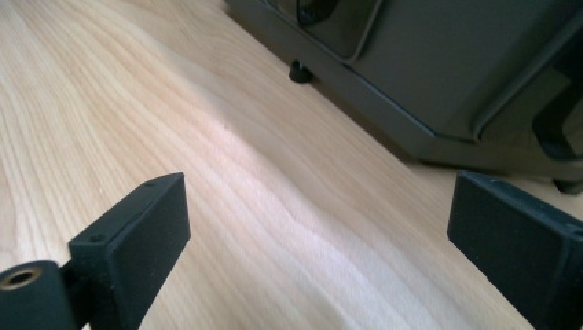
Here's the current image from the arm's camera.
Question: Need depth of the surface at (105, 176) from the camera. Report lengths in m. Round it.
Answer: 0.15

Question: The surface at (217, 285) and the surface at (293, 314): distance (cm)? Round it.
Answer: 4

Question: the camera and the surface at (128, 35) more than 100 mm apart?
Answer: Yes

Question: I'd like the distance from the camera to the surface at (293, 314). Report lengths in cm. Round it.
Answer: 13

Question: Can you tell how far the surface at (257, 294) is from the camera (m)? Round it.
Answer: 0.13

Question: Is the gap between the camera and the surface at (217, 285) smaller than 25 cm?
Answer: Yes

